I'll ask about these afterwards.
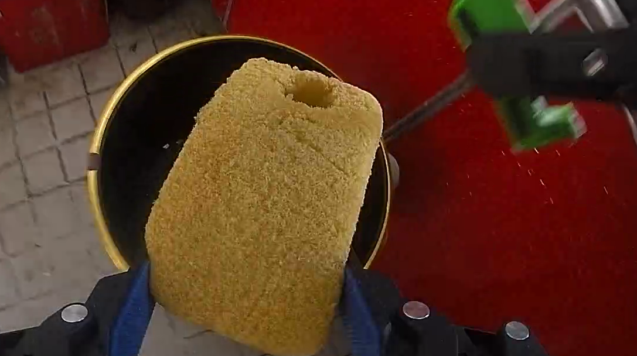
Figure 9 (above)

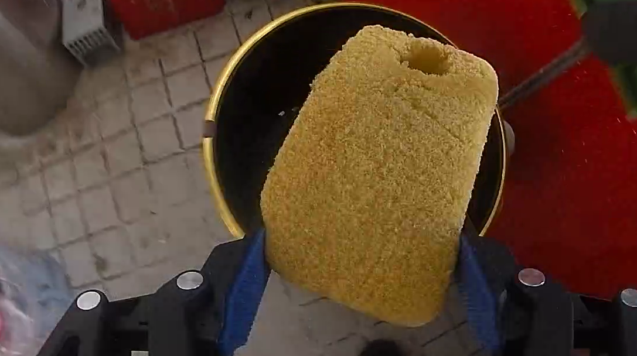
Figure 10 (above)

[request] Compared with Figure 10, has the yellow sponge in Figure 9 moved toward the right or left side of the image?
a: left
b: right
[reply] a: left
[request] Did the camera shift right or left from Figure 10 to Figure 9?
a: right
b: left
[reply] a: right
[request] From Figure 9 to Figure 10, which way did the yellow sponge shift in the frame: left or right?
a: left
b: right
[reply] b: right
